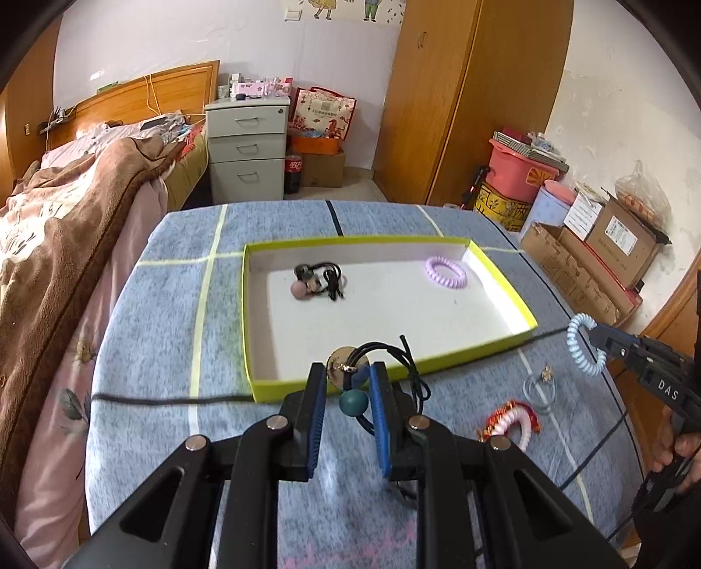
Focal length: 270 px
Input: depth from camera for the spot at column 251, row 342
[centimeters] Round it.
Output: 20
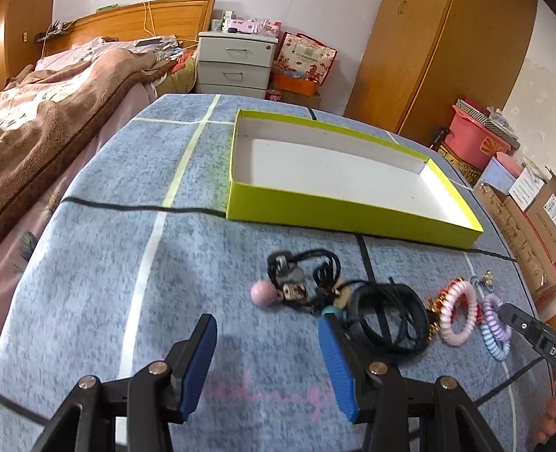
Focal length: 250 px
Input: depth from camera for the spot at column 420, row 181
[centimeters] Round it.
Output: 32
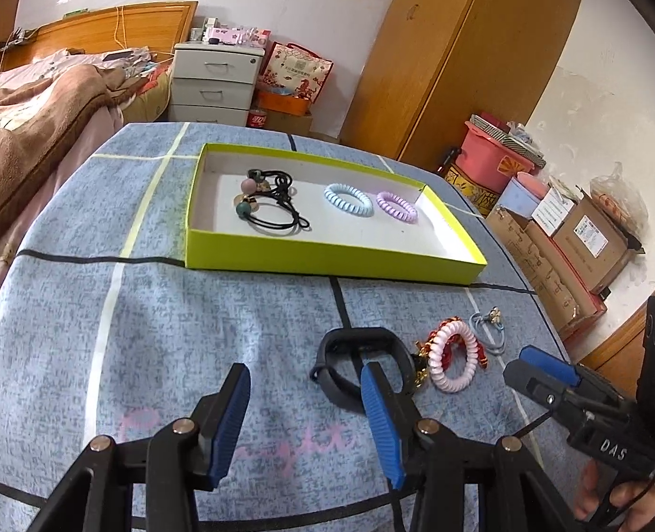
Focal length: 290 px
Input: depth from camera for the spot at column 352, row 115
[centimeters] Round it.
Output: 162
